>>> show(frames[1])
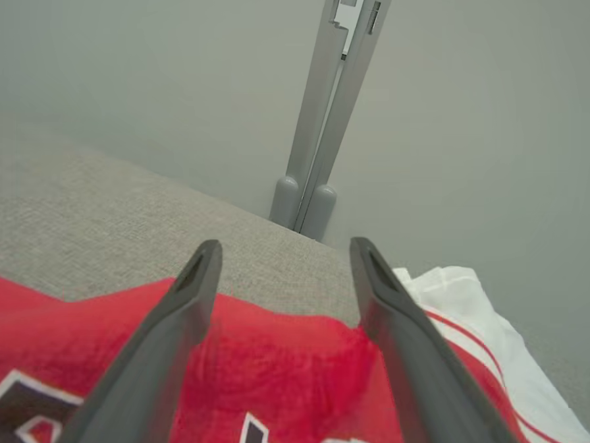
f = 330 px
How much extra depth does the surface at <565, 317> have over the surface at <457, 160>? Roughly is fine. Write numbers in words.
eight centimetres
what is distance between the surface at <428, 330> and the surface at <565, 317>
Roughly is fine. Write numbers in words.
sixty-two centimetres
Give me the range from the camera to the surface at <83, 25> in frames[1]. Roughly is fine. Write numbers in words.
forty-eight centimetres
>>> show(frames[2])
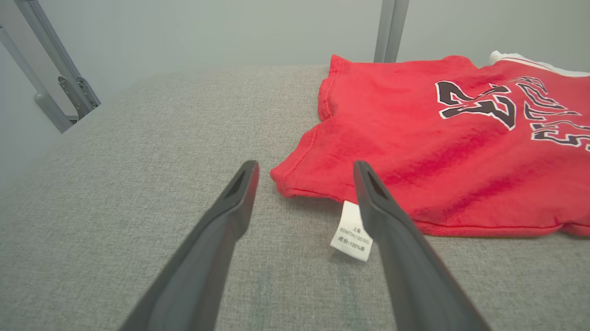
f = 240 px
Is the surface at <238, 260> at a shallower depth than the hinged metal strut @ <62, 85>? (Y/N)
Y
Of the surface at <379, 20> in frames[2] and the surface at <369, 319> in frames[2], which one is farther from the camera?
the surface at <379, 20> in frames[2]
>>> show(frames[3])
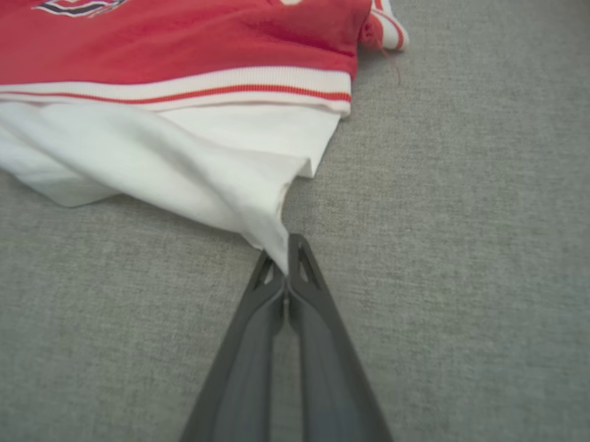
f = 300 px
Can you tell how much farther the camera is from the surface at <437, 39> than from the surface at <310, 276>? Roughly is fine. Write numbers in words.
six centimetres
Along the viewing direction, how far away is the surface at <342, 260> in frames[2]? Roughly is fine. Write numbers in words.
fifteen centimetres
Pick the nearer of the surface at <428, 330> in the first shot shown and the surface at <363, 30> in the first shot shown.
the surface at <428, 330> in the first shot shown
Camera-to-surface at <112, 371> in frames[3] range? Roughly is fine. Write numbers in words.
nine centimetres
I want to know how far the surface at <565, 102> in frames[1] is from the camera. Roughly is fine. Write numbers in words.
thirty-eight centimetres
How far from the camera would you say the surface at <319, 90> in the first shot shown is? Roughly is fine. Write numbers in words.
forty-five centimetres
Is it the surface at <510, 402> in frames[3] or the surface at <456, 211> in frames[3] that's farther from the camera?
the surface at <456, 211> in frames[3]
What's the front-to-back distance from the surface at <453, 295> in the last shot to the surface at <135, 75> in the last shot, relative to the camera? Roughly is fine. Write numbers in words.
three centimetres
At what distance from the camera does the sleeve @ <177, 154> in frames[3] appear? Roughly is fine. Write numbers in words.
ten centimetres
